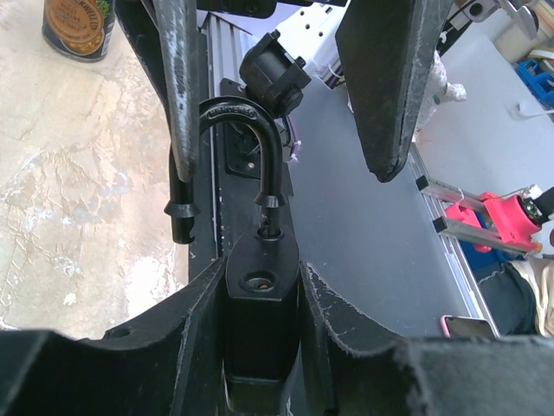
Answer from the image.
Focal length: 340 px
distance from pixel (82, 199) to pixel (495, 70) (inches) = 95
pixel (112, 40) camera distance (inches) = 19
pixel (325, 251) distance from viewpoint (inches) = 20
